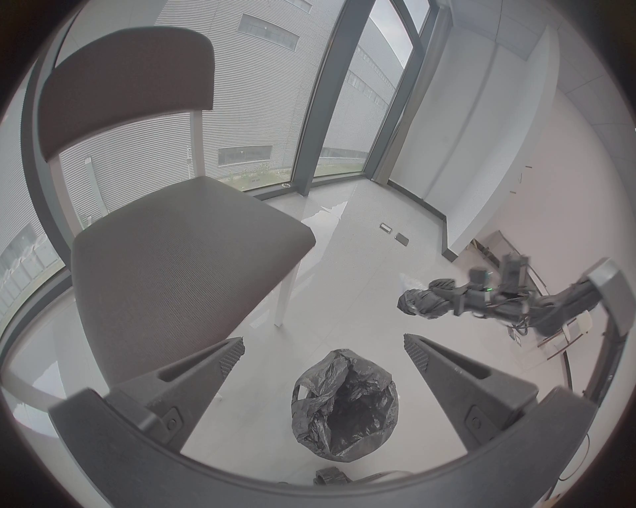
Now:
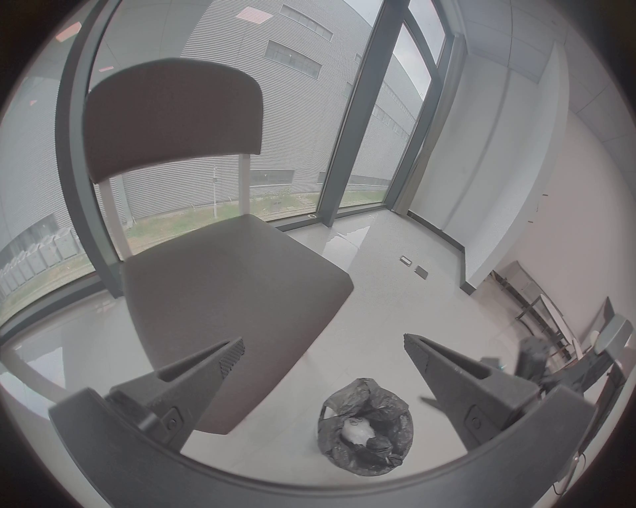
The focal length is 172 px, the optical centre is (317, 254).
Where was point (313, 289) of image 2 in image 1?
[266, 242]
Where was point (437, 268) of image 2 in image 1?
[418, 236]
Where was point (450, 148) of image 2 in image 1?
[431, 117]
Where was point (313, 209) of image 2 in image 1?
[287, 179]
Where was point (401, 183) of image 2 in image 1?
[381, 152]
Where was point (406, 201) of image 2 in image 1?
[386, 170]
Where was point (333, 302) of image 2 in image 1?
[289, 257]
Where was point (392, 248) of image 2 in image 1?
[371, 216]
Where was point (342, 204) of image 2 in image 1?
[318, 173]
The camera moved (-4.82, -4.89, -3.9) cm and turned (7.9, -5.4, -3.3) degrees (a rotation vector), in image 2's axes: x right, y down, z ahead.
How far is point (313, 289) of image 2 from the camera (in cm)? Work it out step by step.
Same point in image 1: (266, 242)
Lens distortion: small
Without the rotation = (266, 242) rotated by (-7.9, 5.4, 3.3) degrees = (283, 263)
Parallax in x = 283 − 313 = -30 px
Pixels from centre = 283 − 317 = -34 px
Depth = (focal length × move right − pixels from centre × move ahead) / parallax = (172 × (-4.82) − (-34) × (-3.9)) / (-30) = (-829.04 − 132.6) / (-30) = -961.64 / (-30) = 32.1 cm
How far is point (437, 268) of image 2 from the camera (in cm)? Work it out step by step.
Same point in image 1: (418, 236)
Lens distortion: too large to triangulate
Depth by eye ≈ 148.0 cm
